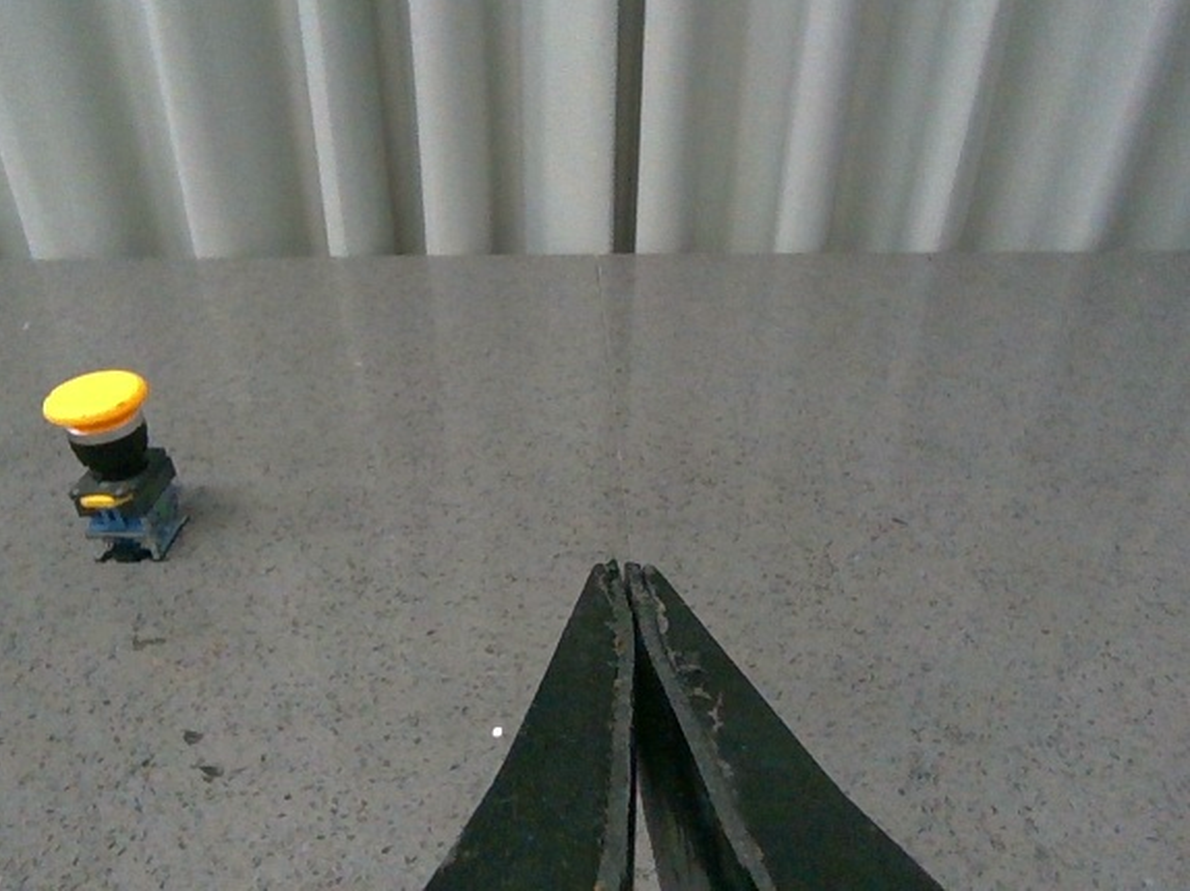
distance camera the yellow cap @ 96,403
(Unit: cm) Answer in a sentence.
The distance from the camera to the yellow cap @ 96,403 is 32.5 cm.
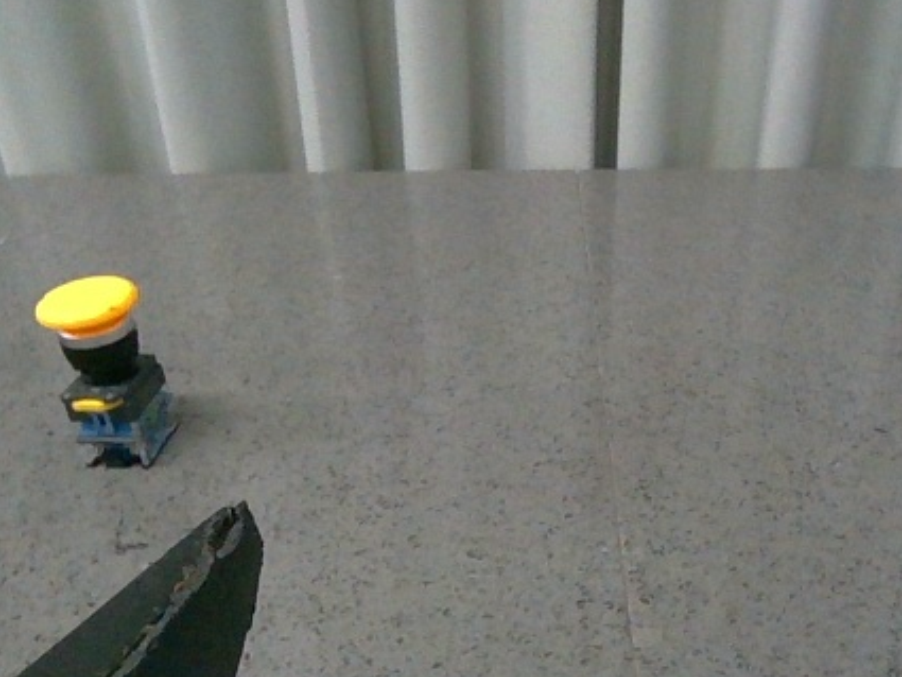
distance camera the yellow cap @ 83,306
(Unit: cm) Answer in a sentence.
The distance from the camera to the yellow cap @ 83,306 is 33.5 cm.
